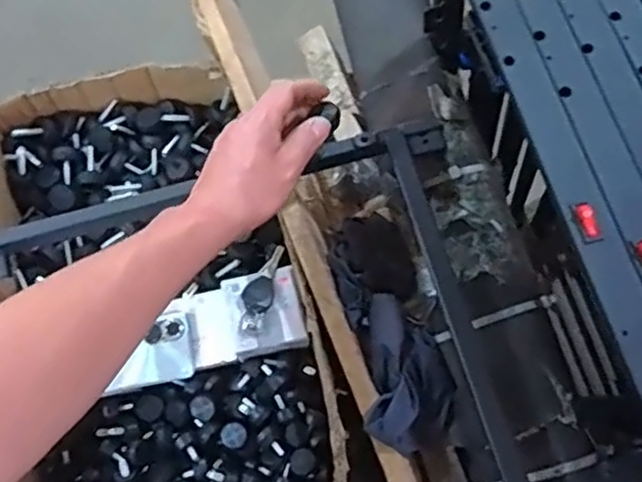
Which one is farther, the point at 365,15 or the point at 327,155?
the point at 365,15

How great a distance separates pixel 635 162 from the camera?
459 millimetres

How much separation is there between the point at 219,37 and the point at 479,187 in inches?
13.09

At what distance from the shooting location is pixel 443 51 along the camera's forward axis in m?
0.71

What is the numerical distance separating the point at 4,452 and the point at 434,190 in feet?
1.46

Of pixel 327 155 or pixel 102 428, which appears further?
pixel 102 428

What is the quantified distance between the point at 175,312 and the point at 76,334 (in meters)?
0.31

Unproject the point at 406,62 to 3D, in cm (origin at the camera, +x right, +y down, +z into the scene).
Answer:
(9.3, -19.3, 69.7)

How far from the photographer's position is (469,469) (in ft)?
1.99

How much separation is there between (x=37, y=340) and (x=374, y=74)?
45.9 cm

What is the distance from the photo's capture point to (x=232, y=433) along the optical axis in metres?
0.68

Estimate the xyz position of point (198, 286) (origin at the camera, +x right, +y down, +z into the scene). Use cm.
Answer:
(-14.1, 5.3, 73.9)

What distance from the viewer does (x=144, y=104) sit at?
2.633 ft

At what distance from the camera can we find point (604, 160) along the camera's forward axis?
45.8 centimetres

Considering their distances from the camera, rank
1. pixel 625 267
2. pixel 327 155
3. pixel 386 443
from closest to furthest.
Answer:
pixel 625 267 → pixel 386 443 → pixel 327 155

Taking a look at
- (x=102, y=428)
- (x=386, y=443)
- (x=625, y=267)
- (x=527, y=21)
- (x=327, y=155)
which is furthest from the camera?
(x=102, y=428)

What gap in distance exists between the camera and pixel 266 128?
20.53 inches

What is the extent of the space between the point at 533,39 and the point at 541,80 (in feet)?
0.12

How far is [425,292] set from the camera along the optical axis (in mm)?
620

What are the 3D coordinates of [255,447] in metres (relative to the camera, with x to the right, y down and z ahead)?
(-0.071, 0.225, 0.699)

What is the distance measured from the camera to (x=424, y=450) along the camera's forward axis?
2.017 ft

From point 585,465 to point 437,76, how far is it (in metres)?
0.41

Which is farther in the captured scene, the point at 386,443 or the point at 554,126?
the point at 386,443
